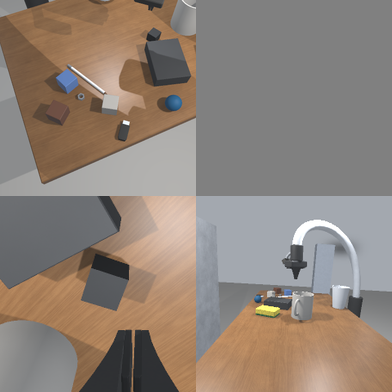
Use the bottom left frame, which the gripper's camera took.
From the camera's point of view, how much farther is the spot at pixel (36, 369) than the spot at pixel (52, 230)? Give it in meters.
0.037 m, approximately.
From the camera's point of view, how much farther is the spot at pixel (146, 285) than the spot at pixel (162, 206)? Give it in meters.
0.032 m, approximately.
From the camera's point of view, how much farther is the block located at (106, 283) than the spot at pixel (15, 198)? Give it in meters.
0.029 m, approximately.
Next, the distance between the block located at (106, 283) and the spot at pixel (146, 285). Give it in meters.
Somewhere around 0.044 m.
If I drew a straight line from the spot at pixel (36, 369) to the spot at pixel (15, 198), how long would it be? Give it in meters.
~0.120 m
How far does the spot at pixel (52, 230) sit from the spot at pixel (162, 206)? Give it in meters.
Around 0.079 m, point to point.
